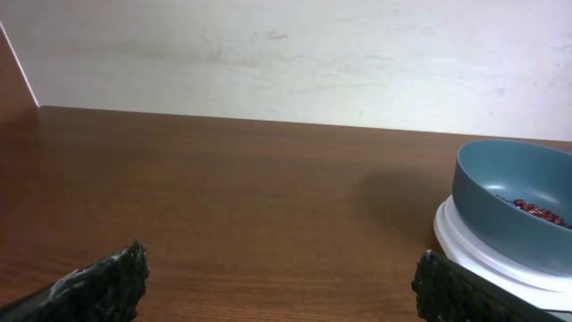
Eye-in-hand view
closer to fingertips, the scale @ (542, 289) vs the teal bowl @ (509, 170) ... scale
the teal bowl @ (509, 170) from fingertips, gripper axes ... right by 0.275 m, down by 0.093 m, forward by 0.243 m
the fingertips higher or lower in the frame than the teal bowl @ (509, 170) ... lower
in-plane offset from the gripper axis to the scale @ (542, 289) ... right by 0.234 m, down by 0.148 m
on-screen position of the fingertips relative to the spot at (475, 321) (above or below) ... above
